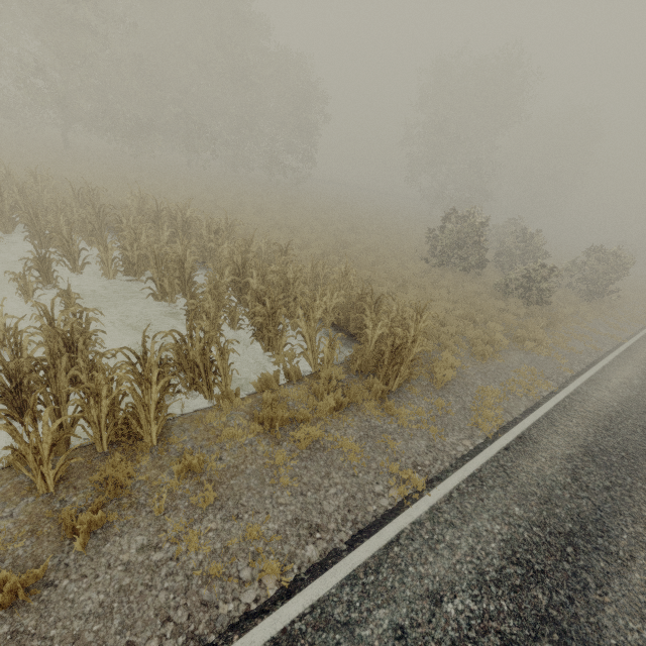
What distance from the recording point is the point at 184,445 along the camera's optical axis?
5.27 meters

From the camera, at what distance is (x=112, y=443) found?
5.10 meters

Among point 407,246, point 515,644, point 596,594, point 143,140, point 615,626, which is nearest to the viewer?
point 515,644

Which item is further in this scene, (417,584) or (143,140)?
(143,140)

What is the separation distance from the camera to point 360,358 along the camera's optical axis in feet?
27.0

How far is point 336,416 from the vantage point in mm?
6543

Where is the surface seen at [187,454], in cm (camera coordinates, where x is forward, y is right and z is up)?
(483, -203, -197)

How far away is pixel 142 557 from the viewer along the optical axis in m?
3.84

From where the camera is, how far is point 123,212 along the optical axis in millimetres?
11281

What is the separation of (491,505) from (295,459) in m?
3.34

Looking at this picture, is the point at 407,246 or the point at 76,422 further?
the point at 407,246

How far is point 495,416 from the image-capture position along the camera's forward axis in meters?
7.87

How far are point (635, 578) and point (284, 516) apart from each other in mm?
5199

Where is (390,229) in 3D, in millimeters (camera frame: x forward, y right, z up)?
(27766, 5770, 8026)

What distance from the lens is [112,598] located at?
3465 mm

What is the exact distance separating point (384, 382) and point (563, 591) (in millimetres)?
4462

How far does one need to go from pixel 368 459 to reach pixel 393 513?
104cm

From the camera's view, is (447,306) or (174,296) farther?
(447,306)

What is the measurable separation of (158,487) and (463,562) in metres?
4.36

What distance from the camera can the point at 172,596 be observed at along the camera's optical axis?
359 cm

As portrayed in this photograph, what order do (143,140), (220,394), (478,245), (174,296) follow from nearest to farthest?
(220,394), (174,296), (478,245), (143,140)
